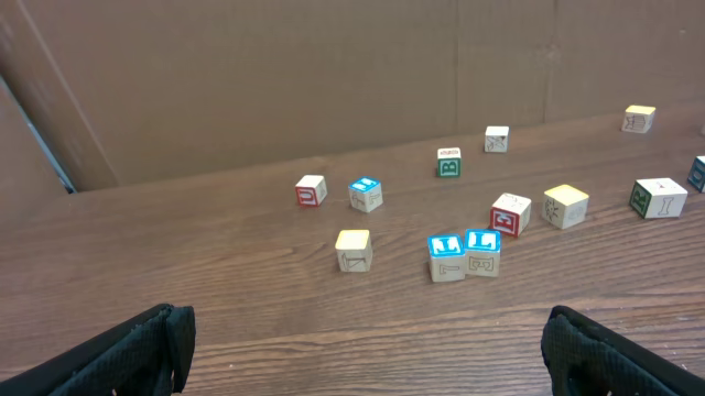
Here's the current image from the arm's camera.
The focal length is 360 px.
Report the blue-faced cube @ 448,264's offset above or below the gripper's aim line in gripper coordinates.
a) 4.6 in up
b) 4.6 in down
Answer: b)
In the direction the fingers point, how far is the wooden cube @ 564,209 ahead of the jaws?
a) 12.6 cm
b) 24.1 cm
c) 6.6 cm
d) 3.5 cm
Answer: b)
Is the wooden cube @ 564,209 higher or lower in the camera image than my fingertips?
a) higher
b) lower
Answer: a)
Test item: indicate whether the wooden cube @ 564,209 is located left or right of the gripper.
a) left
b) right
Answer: b)
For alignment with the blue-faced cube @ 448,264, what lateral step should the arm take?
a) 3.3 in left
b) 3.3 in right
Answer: b)
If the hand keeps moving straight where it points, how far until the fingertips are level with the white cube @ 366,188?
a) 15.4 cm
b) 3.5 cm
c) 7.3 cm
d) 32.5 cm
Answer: d)
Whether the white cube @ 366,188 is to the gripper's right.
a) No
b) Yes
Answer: b)
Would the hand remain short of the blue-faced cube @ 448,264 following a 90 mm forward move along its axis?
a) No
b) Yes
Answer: b)
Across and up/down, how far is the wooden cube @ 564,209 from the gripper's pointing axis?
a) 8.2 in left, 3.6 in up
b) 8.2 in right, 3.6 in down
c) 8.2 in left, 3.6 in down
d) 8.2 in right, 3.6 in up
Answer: b)
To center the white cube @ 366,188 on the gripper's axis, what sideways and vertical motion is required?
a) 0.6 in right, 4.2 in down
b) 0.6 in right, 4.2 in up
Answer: a)
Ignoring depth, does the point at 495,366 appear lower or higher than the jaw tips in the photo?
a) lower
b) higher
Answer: a)
